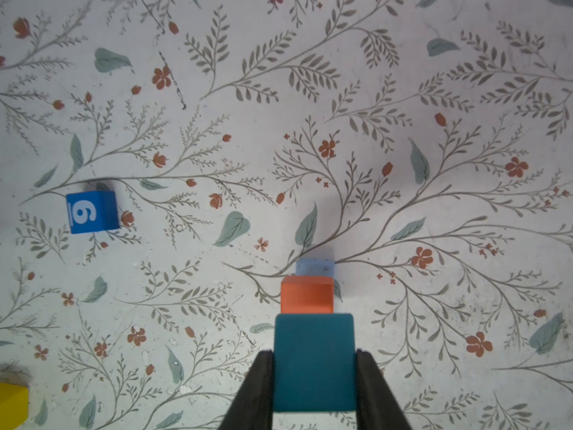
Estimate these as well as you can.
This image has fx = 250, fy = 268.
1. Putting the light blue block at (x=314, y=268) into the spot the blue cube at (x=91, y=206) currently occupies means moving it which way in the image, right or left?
Left.
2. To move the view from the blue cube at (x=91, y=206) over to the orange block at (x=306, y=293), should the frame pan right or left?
Right.
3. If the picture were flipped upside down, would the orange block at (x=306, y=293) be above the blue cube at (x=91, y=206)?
Yes.
